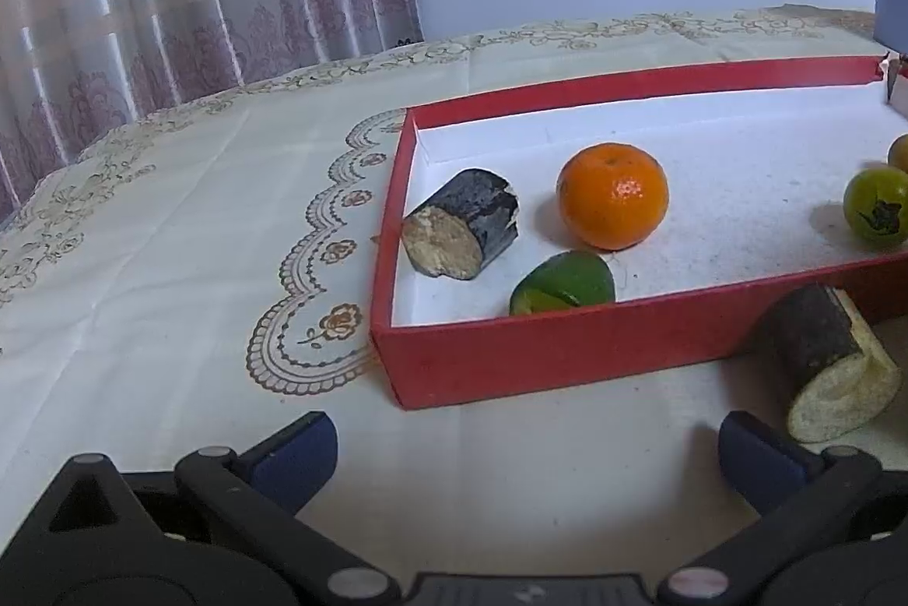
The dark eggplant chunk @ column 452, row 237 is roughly 0.032 metres across.
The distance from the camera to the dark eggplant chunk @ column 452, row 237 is 0.210 metres.
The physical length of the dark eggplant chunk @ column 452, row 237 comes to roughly 0.048 metres.
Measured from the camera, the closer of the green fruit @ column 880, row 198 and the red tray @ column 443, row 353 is the red tray.
